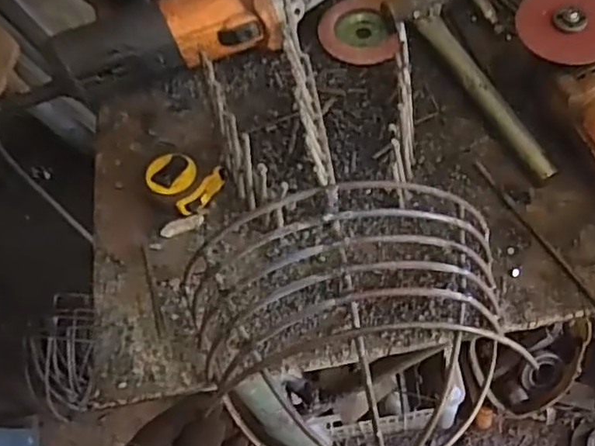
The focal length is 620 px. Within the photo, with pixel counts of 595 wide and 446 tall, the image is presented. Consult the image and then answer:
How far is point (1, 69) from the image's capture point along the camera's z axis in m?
1.215

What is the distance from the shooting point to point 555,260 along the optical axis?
19.62 inches

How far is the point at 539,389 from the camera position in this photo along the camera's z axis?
1103 mm

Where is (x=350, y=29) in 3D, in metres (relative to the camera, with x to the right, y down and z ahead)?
(0.059, -0.196, 0.648)

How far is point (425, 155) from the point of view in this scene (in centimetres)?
57.2

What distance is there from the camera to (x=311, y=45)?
638 millimetres

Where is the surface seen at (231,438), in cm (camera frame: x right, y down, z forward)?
(-4.5, 15.9, 46.3)

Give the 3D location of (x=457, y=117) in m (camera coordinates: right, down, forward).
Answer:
(0.156, -0.101, 0.585)

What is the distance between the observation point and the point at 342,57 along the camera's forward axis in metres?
0.635

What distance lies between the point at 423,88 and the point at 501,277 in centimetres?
21.0

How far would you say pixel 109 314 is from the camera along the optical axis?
0.526 m

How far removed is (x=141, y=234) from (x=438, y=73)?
1.030 ft

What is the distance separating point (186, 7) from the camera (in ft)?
1.959

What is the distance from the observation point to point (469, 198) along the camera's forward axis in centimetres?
54.0
